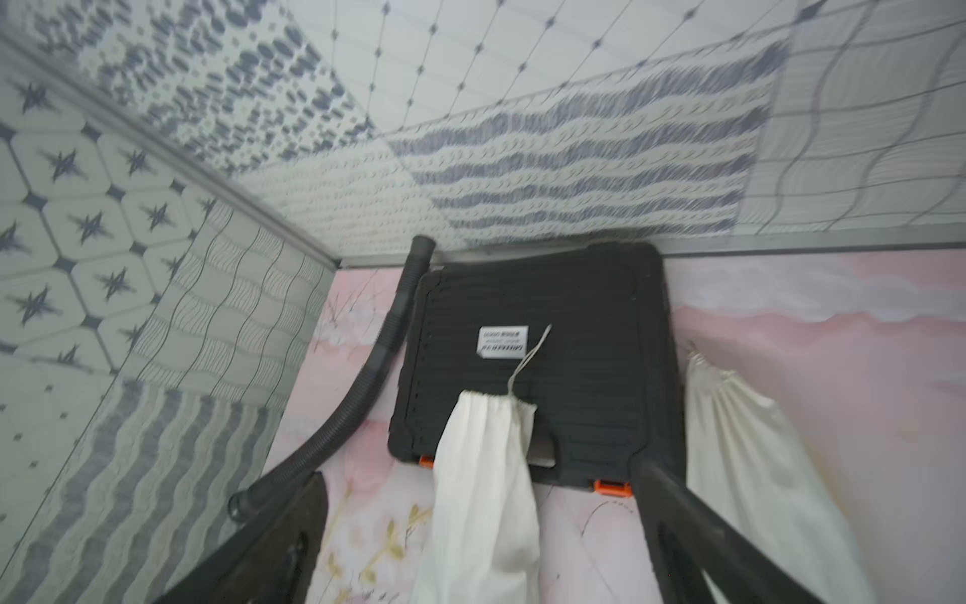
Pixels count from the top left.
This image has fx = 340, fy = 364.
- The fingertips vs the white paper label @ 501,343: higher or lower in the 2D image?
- In the 2D image, the fingertips appear lower than the white paper label @ 501,343.
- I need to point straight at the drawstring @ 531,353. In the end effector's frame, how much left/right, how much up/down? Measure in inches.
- The sideways and vertical offset from the gripper's axis to the drawstring @ 531,353 is 2.5 inches right and 6.4 inches down.
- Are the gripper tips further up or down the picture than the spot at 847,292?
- The gripper tips are further down in the picture.
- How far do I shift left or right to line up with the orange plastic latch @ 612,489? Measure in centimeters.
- Close to 13.6 centimeters right.
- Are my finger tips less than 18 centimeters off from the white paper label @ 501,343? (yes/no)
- No
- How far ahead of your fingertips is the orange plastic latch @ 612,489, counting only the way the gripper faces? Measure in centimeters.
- 16.7 centimeters or so.
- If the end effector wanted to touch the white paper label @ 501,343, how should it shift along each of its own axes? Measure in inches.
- Move 1.1 inches right, 6.6 inches down and 12.5 inches forward.
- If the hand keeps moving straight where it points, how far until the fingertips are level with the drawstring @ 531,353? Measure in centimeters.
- That'd be 28.7 centimeters.
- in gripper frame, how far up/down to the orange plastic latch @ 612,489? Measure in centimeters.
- You'd move 23.6 centimeters down.
